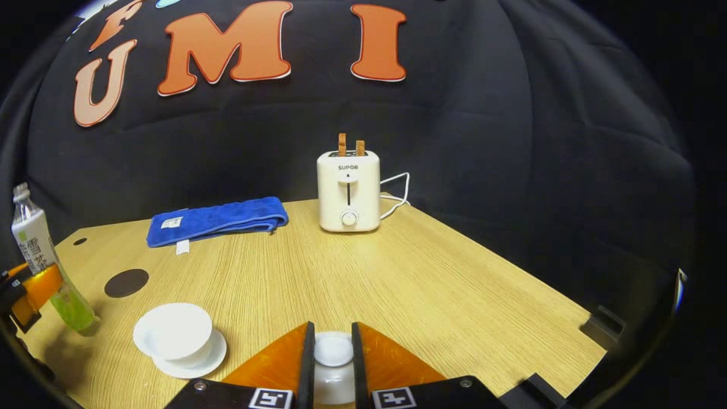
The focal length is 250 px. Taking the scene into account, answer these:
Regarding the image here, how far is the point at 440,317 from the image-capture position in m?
0.254

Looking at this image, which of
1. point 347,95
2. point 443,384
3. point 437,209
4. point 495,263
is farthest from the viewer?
point 437,209

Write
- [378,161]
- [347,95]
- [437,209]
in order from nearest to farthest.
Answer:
[378,161] < [347,95] < [437,209]

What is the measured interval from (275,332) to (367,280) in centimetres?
16.1

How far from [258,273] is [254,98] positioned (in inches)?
19.83

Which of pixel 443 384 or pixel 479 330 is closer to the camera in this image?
pixel 443 384

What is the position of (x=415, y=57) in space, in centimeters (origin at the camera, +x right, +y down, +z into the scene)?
(18.1, -51.6, 61.6)

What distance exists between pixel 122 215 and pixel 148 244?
0.304m

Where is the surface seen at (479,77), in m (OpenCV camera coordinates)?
(0.400, -0.475, 0.633)

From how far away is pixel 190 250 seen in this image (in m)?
0.400

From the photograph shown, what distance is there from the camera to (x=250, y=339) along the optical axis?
0.204m

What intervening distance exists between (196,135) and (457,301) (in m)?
0.723

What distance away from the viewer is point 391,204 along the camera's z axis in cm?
73.9

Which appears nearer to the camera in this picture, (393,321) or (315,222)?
(393,321)

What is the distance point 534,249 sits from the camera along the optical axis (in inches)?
28.56

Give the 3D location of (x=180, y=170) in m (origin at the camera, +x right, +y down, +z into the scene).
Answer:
(-0.511, -0.122, 0.544)

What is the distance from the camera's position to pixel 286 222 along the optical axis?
1.865 feet

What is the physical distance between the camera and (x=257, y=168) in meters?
0.636

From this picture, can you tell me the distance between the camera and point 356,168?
1.587 ft

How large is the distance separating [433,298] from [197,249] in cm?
45.0

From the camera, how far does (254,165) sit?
2.063 feet

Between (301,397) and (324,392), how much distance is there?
32 mm

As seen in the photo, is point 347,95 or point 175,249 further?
point 347,95
